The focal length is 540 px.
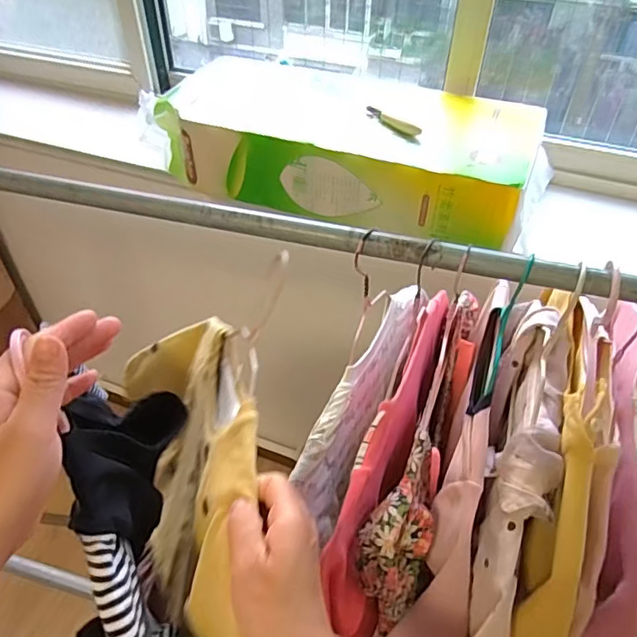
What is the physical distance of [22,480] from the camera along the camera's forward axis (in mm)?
301

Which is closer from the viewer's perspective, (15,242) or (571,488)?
(571,488)

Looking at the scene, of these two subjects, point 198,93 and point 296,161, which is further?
point 198,93

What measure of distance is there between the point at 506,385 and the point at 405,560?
231 mm

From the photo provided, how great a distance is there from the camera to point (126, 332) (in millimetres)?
1775

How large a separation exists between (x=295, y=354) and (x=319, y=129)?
14.95 inches

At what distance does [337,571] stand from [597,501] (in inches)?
9.66

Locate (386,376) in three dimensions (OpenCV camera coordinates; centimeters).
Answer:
(8.6, 7.4, 67.4)

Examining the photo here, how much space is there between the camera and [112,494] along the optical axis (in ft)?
1.346

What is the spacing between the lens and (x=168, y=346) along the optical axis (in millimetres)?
727

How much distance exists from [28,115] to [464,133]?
125.6cm

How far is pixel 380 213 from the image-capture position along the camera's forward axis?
2.867 feet

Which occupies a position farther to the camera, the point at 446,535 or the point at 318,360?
the point at 318,360

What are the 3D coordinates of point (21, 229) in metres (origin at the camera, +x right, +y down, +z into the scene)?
(-0.830, -0.248, 1.497)

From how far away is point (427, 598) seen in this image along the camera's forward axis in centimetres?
52.2

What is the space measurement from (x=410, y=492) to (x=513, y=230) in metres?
0.490

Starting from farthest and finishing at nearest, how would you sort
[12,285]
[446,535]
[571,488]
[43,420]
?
1. [12,285]
2. [446,535]
3. [571,488]
4. [43,420]

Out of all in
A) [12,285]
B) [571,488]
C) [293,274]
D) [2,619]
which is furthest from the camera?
[12,285]

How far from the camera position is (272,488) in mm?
398

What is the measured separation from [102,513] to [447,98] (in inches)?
37.37

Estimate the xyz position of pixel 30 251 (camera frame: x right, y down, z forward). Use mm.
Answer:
(-827, -193, 1538)

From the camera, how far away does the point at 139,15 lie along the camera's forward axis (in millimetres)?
1144

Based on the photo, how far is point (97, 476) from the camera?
0.395 meters
